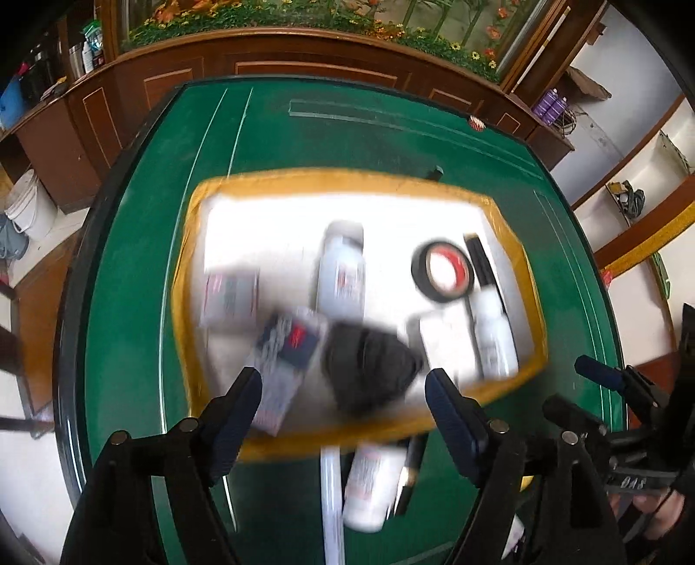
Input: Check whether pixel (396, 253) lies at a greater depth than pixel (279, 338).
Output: Yes
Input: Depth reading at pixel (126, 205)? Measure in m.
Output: 0.202
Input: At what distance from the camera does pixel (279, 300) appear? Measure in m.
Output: 0.198
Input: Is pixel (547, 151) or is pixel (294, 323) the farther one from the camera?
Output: pixel (547, 151)
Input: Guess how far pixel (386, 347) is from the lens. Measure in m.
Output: 0.181
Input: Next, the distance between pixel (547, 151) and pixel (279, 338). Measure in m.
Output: 1.738
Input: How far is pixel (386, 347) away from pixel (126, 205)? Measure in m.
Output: 0.295
